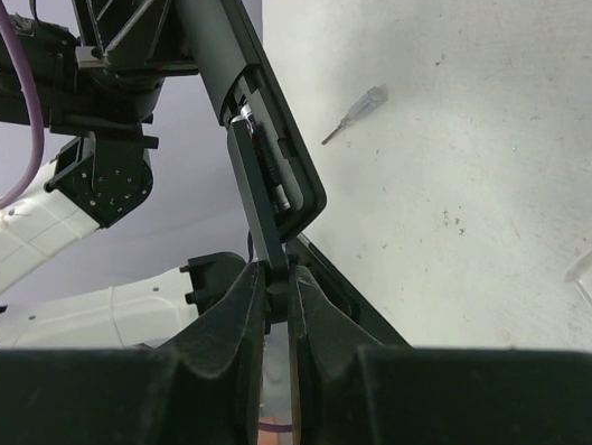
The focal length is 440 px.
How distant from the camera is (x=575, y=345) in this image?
213mm

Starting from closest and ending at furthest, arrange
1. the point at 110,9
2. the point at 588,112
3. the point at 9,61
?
1. the point at 588,112
2. the point at 110,9
3. the point at 9,61

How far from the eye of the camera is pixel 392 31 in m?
0.325

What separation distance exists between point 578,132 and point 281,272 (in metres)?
0.155

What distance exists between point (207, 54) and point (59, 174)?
21.9 cm

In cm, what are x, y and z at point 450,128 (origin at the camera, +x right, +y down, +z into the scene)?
(9.7, -5.9, 27.8)

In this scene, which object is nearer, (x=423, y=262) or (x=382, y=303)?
(x=423, y=262)

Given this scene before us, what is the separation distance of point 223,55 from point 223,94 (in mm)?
14

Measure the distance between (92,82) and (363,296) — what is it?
297mm

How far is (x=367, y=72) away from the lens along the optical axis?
1.201ft

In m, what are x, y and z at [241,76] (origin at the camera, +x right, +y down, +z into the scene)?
(-0.020, -0.052, 0.156)

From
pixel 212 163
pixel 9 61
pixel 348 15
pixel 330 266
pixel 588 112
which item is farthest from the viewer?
pixel 212 163

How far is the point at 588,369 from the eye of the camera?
0.034 meters

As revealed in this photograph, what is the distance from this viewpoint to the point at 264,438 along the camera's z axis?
821 mm

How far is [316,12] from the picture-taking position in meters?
0.450

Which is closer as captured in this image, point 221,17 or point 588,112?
point 221,17

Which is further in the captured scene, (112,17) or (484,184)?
(484,184)

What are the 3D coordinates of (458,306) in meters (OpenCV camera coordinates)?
(0.107, 0.055, 0.292)

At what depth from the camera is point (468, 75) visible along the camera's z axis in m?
0.258

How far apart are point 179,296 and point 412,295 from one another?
0.235 meters

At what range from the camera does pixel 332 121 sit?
443mm

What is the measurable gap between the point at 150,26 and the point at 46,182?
0.193m

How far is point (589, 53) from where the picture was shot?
0.189 meters
